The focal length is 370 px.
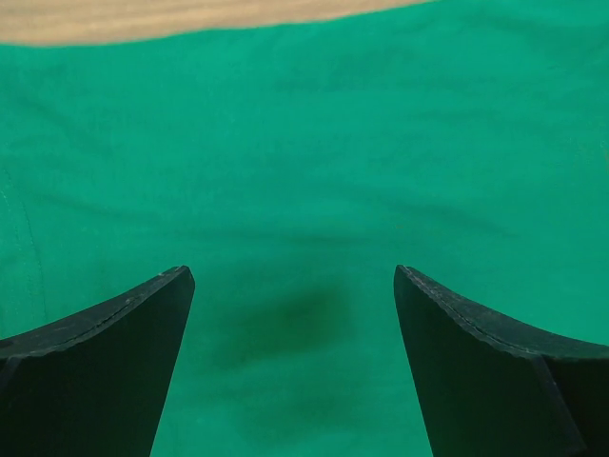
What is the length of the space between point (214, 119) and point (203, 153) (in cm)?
2.0

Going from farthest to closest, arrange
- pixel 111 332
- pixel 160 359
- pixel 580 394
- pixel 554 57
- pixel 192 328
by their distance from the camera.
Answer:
1. pixel 554 57
2. pixel 192 328
3. pixel 160 359
4. pixel 111 332
5. pixel 580 394

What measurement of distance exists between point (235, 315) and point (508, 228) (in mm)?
159

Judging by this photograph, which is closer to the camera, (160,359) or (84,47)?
(160,359)

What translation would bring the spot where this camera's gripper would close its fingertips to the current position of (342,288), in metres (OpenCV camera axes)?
(0.025, 0.013, 0.051)

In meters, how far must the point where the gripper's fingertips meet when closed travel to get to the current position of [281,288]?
0.05

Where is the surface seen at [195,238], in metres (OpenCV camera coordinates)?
(-0.059, 0.002, 0.197)

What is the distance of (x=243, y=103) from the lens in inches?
8.04

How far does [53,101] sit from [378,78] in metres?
0.18

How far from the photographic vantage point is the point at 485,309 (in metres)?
0.10

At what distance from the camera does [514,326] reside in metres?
0.09

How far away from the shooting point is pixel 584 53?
0.725 ft

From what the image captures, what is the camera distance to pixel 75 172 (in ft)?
0.64

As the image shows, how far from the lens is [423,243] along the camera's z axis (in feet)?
0.67

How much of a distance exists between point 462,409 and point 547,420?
3.1 cm

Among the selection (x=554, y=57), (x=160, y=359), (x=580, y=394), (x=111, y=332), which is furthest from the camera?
(x=554, y=57)

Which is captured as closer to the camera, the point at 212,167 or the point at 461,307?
the point at 461,307

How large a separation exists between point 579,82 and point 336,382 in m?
0.22

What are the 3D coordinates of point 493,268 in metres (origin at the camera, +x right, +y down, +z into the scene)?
(0.104, 0.019, 0.207)

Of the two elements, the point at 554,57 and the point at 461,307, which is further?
the point at 554,57

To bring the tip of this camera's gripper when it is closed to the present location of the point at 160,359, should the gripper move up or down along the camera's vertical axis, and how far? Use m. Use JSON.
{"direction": "down", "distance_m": 0.024}

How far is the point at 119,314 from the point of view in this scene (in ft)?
0.31

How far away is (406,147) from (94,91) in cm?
17.3

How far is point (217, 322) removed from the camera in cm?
19.4

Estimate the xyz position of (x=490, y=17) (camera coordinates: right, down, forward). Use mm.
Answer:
(109, -128, 219)

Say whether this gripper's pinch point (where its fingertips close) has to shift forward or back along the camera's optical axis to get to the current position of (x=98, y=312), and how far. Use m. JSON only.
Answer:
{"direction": "back", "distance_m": 0.054}

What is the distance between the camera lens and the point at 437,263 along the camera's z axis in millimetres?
205
